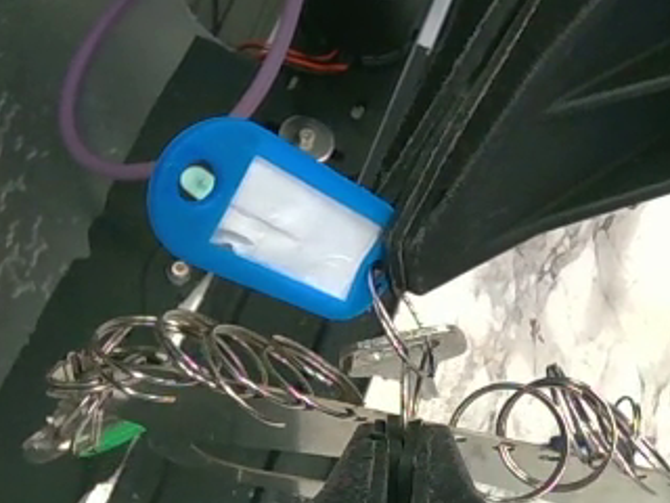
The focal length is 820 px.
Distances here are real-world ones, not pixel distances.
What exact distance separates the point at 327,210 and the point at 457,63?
0.033 metres

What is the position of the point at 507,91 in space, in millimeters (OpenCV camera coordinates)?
(28, -25, 131)

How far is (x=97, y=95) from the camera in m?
0.454

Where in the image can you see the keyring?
[591, 430]

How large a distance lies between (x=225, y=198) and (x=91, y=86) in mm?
365

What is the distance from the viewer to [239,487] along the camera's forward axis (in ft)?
1.263

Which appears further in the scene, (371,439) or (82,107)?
(82,107)

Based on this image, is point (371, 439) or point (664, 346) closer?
point (371, 439)

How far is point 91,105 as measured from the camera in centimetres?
45.1

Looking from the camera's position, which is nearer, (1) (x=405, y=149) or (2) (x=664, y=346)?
(1) (x=405, y=149)

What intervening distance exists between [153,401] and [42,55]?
0.353 metres

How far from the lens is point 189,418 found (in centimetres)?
15.3

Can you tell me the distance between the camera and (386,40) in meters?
0.471

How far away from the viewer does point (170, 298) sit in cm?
41.5

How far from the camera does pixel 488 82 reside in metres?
0.132

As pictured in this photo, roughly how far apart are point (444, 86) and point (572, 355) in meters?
0.334

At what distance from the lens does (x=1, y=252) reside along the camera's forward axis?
0.412m

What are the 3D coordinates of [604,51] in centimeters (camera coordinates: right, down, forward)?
(4.6, -3.4, 13.8)
